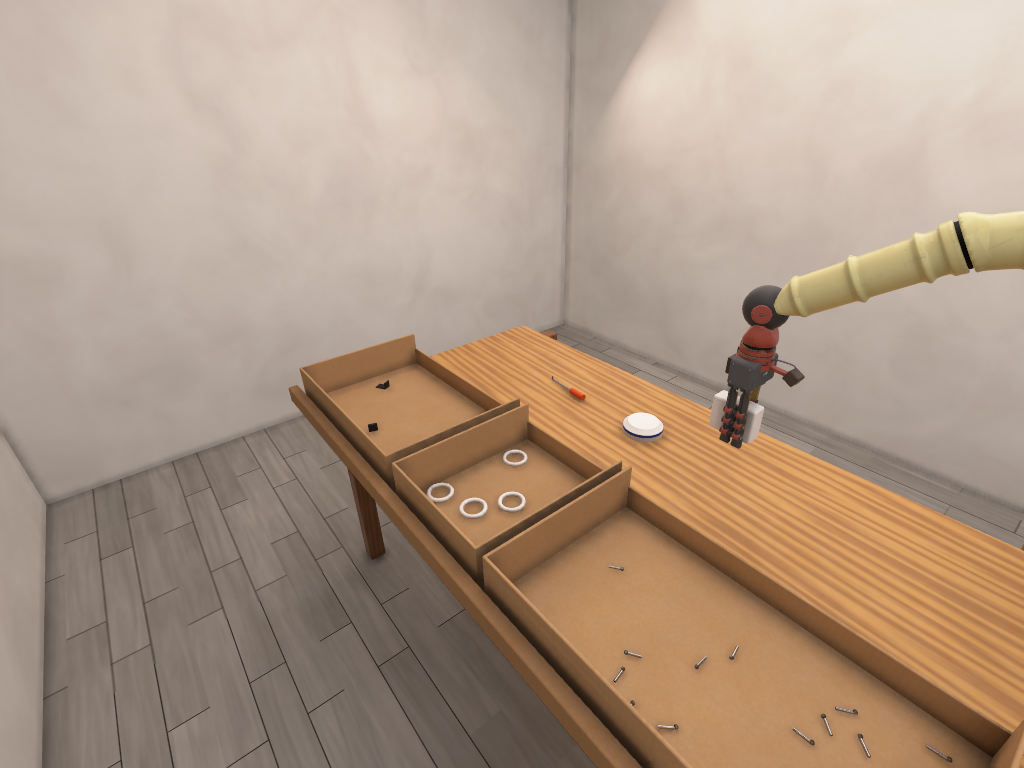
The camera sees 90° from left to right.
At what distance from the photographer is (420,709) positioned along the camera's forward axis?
1.485m

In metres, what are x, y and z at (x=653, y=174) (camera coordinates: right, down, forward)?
(0.821, -1.216, 2.961)

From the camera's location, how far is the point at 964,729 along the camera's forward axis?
728 millimetres

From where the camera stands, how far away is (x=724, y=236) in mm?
2743

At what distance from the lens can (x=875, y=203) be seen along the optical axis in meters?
2.169

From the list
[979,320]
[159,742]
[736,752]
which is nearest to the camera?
[736,752]

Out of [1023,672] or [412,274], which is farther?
[412,274]

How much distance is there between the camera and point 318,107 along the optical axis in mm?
2395

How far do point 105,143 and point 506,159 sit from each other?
6.498 feet

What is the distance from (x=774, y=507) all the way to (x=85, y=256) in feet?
8.602

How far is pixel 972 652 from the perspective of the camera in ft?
2.788

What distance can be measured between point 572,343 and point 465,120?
1601 mm

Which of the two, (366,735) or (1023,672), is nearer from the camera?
(1023,672)

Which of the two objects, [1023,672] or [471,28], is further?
[471,28]

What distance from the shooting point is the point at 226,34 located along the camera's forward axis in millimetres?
2090

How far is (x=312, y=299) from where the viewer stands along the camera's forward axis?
270.9 cm

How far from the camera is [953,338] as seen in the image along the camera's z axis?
2.108 metres

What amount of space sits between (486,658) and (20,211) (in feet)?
7.663

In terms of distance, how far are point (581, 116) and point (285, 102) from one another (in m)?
1.783

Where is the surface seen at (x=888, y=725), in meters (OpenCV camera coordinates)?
(0.553, 0.502, 0.750)

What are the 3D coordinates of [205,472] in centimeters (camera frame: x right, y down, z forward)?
(-148.9, 43.0, 247.9)

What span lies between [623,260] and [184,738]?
3.098 meters

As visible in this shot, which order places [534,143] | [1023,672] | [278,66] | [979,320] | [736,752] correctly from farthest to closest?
[534,143], [278,66], [979,320], [1023,672], [736,752]
